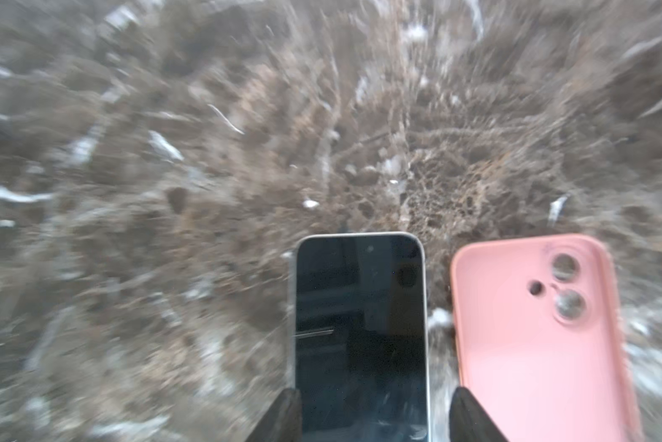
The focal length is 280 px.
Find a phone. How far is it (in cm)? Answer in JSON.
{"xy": [358, 369], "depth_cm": 14.5}
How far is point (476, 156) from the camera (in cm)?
16.0
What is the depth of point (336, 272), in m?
0.152
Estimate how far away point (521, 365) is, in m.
0.142
